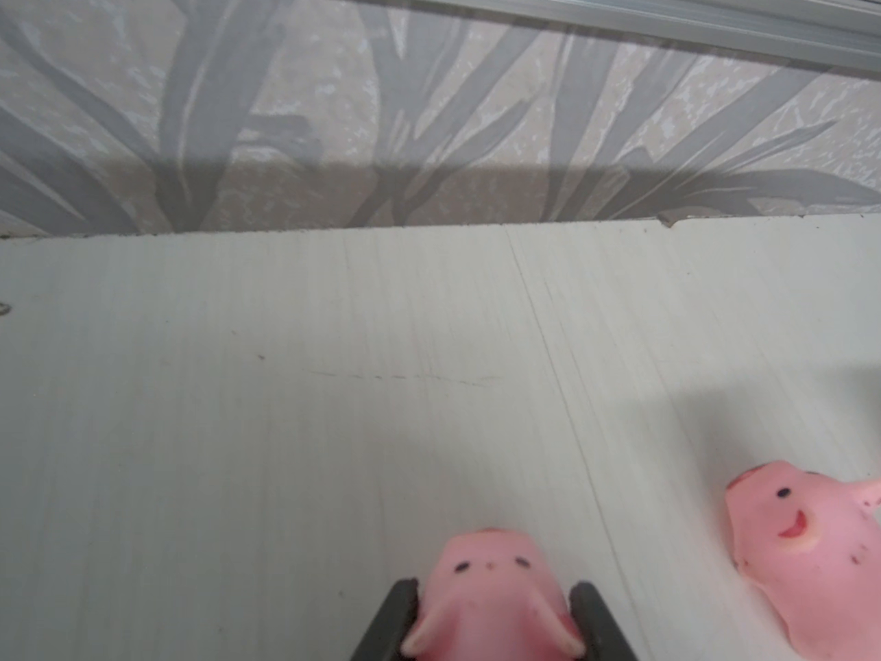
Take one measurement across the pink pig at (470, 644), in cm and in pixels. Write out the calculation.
Real size ~ 3.1 cm
Edge pixels: (401, 644), (585, 644)
Size in pixels = 585 - 401 = 184 px
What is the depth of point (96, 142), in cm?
27.2
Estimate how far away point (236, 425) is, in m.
0.113
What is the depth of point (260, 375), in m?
0.121
